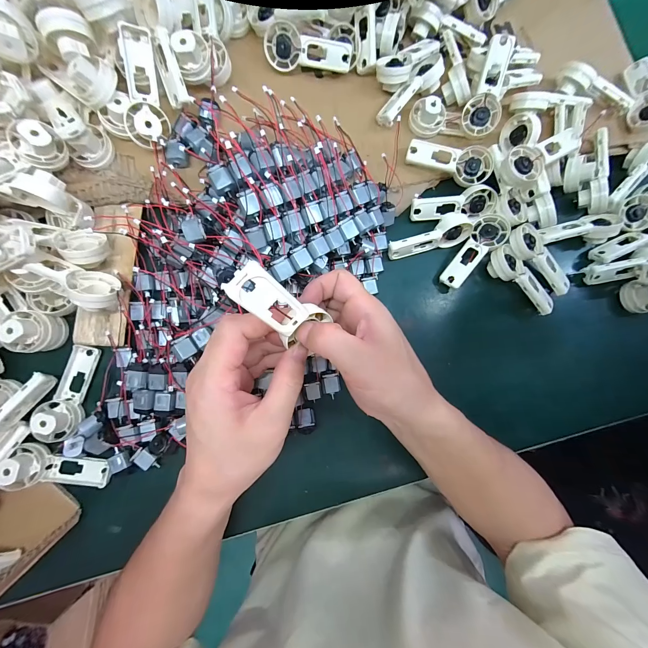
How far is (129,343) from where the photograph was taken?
29.2cm

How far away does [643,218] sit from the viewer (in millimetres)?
339

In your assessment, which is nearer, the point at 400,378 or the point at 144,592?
the point at 400,378

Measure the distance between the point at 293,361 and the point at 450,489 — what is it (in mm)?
189

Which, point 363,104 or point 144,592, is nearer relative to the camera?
point 144,592

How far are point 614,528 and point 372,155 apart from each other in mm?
462

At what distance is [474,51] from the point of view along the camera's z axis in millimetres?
336

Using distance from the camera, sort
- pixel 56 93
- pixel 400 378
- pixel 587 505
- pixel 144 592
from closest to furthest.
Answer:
pixel 400 378 → pixel 144 592 → pixel 56 93 → pixel 587 505

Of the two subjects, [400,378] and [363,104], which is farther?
[363,104]

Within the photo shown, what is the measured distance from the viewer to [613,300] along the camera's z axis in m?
0.357

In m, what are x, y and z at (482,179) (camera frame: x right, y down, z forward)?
(0.177, -0.161, 0.326)

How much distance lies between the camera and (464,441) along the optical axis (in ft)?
0.738

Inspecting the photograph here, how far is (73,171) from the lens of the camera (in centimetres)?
30.0

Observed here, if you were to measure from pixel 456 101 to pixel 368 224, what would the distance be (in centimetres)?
19.3

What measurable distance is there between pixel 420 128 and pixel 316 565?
476 millimetres

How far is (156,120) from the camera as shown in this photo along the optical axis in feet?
0.915

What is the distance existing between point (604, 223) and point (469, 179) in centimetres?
16.3

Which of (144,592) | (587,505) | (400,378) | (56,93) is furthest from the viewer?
(587,505)

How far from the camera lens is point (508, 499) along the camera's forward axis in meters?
0.249

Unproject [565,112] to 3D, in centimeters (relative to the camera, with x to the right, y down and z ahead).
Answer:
(27.6, -24.1, 33.4)

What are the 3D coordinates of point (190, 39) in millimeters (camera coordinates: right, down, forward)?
(-122, -261, 268)

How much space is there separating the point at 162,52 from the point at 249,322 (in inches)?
11.15

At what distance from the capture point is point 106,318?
0.959ft
